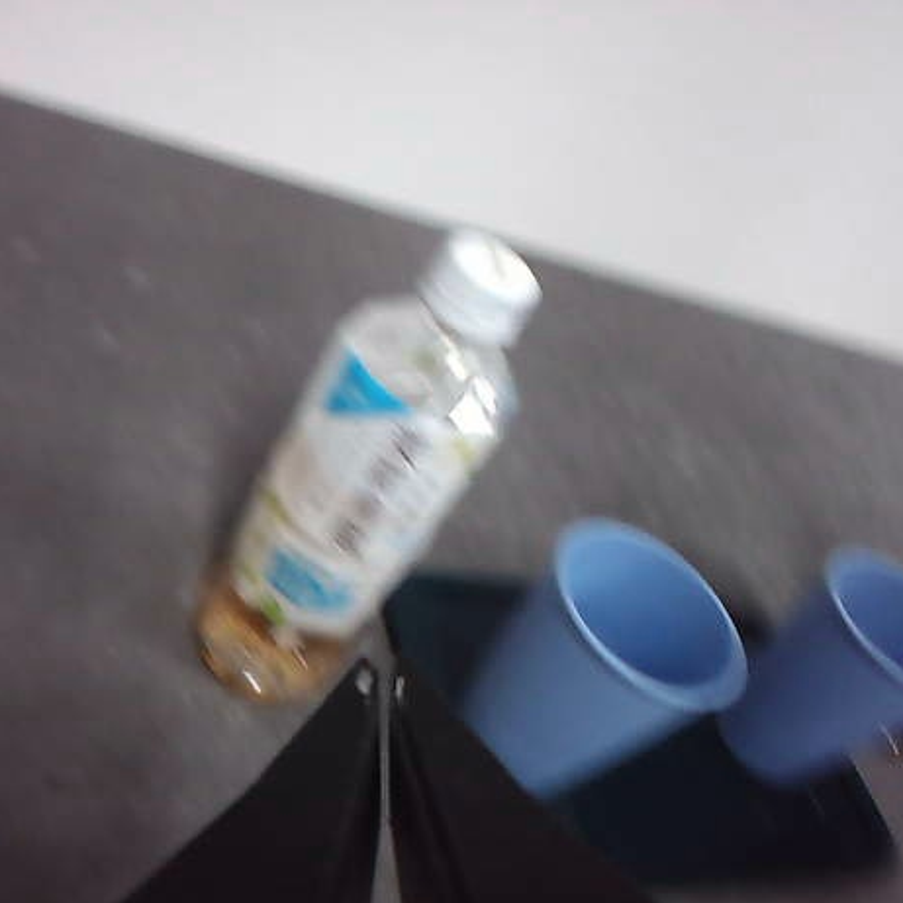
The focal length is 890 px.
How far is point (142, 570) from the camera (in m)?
0.397
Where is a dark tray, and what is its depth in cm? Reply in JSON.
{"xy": [676, 813], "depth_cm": 42.2}
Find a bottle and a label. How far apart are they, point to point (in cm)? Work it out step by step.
Bottle: at (406, 406), depth ≈ 27.3 cm
Label: at (363, 478), depth ≈ 28.9 cm
Offset across the image ≈ 2.6 cm
Depth offset = 28.9 - 27.3 = 1.6 cm
Total distance = sqrt(offset across the image^2 + depth offset^2) = sqrt(2.6^2 + 1.6^2) = 3.1 cm
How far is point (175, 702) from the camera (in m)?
0.360
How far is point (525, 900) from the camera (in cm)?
6.9
